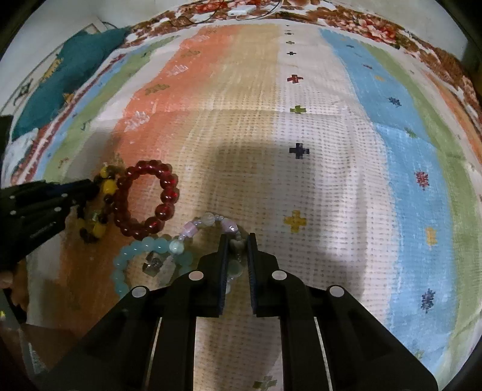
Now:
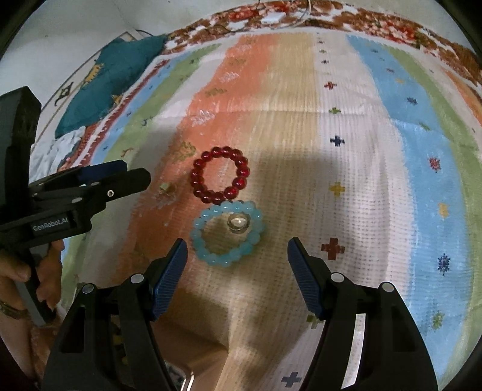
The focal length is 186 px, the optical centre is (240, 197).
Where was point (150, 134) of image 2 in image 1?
[85, 141]
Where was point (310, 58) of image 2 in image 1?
[273, 49]
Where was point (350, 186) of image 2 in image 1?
[313, 217]
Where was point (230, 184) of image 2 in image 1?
[153, 213]
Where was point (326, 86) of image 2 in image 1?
[289, 79]
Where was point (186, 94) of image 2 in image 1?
[127, 91]
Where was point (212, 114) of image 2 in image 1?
[147, 116]
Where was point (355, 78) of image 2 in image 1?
[326, 72]
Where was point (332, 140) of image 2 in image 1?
[292, 149]
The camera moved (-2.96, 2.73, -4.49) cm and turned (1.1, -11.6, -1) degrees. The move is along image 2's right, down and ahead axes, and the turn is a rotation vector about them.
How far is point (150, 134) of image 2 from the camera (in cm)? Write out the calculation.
Same point in image 1: (85, 141)
Lens distortion: too large to triangulate
Depth ≈ 29.0 cm
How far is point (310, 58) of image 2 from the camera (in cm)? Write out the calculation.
Same point in image 1: (273, 49)
Lens distortion: too large to triangulate
Depth ≈ 27.3 cm
